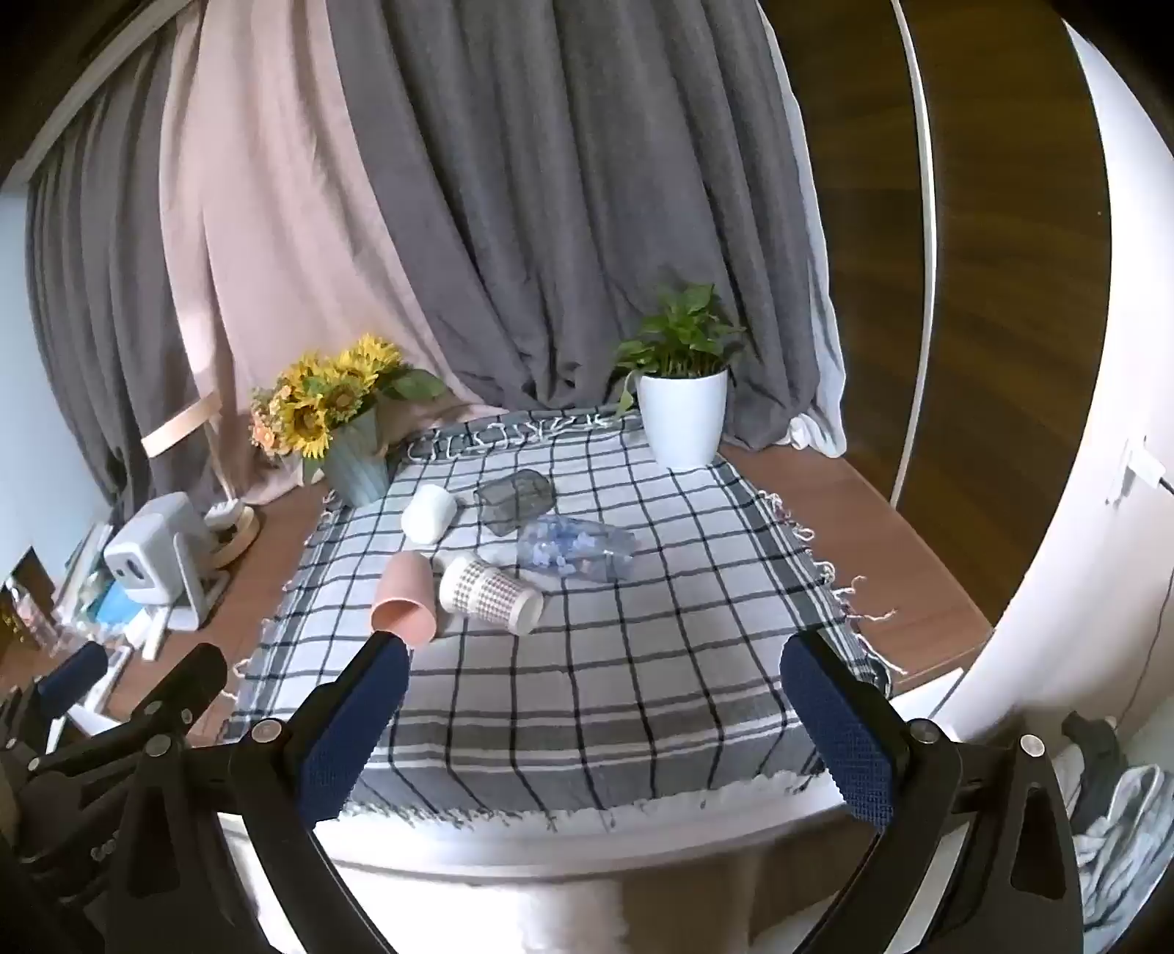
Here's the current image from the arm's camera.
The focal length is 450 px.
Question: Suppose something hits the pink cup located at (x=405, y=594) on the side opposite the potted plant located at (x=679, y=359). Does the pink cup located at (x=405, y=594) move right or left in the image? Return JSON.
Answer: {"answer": "right"}

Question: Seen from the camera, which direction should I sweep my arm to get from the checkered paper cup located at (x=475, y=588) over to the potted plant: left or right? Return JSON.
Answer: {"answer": "right"}

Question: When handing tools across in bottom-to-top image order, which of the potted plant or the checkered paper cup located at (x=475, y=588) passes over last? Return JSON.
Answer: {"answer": "the potted plant"}

